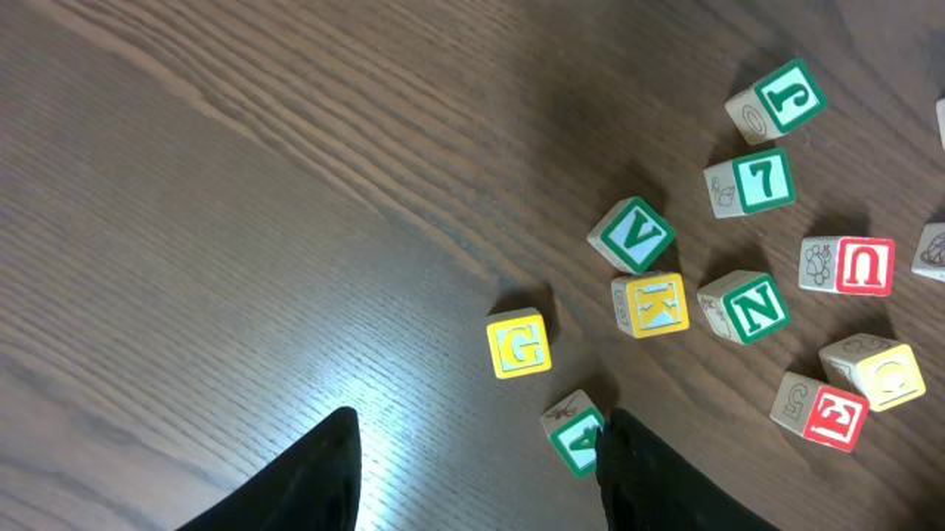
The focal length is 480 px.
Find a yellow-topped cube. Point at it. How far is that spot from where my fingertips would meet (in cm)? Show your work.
Where the fingertips would meet: at (471, 436), depth ≈ 9.5 cm
Yellow-topped cube: at (517, 332), depth ≈ 25.2 cm
Ahead = object depth − fingertip depth = 25.2 − 9.5 = 15.7 cm
Right of the fingertips ≈ 2.3 cm
Down from the fingertips ≈ 0.1 cm
Total distance = √(ahead² + right² + down²) = √(15.7² + 2.3² + 0.1²) = 15.9 cm
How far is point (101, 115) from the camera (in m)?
0.278
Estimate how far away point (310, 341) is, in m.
0.283
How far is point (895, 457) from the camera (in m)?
0.286
